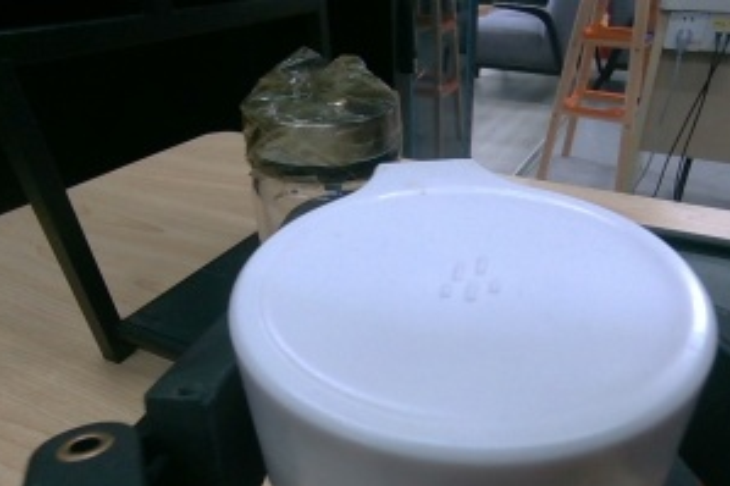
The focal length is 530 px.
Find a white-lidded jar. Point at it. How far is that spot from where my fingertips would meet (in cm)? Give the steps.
Where the fingertips would meet: pixel (467, 323), depth ~ 11.2 cm
White-lidded jar: pixel (472, 323), depth ~ 5.2 cm
Ahead = object depth - fingertip depth = 5.2 - 11.2 = -6.0 cm
Right of the fingertips ~ -0.4 cm
Down from the fingertips ~ -0.4 cm
Distance = sqrt(ahead**2 + right**2 + down**2) = sqrt((-6.0)**2 + (-0.4)**2 + (-0.4)**2) = 6.0 cm
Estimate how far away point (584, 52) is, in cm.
206.7
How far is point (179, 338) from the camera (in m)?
0.236
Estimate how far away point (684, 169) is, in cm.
199.8
